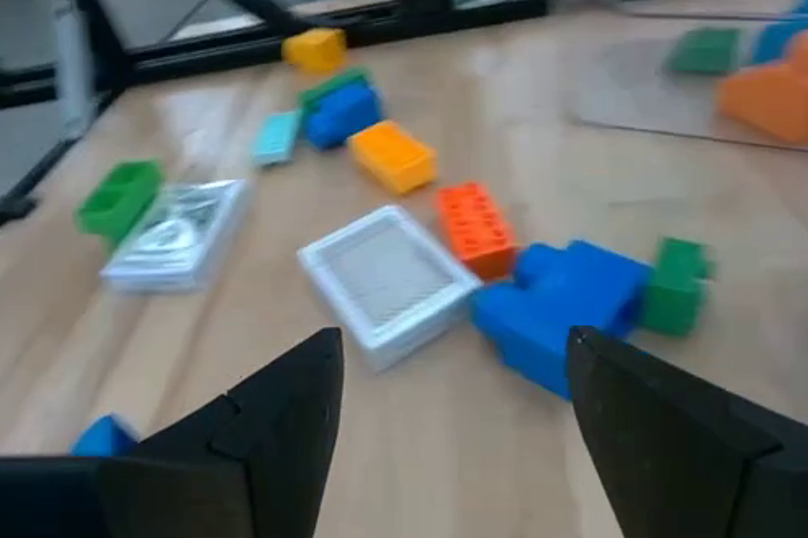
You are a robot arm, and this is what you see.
[request] how wide the white card box near (386,278) is? Round it.
[reply] 7 centimetres
[request] Measure the straight-line distance from the orange-red brick near (476,229) to the blue brick near (563,304). Round it.
[reply] 8 centimetres
